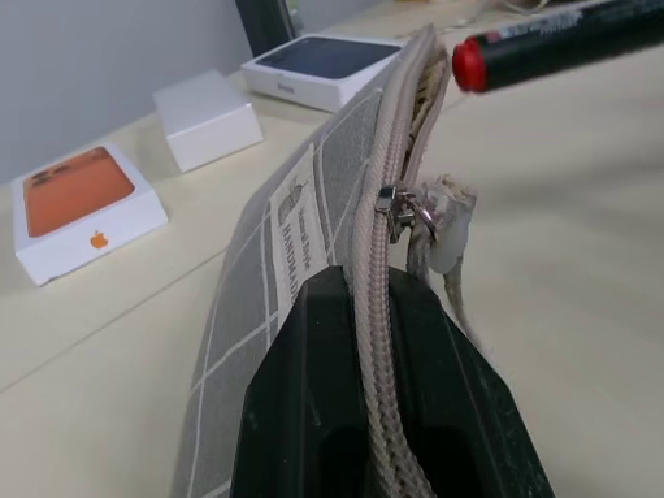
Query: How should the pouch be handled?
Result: Grip the fabric gently but firmly near the zipper, without snagging the zipper pull.
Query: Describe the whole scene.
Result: A black two-fingered gripper is pinching the zippered edge of a grey pouch with white lines and a handmade label. A dark marker with a red end reaches in from the upper right. Behind the pouch, white boxes, including one with an orange phone picture and an Apple logo, sit on a pale tabletop against a grey wall.
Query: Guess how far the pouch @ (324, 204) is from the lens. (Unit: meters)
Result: Around 0.129 meters
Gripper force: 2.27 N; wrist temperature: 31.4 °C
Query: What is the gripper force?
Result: The gripper force is 2.27 N.
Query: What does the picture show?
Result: A dark gripper holds the zippered edge of a grey checked fabric pouch above a pale table, with a marker and some boxes nearby.
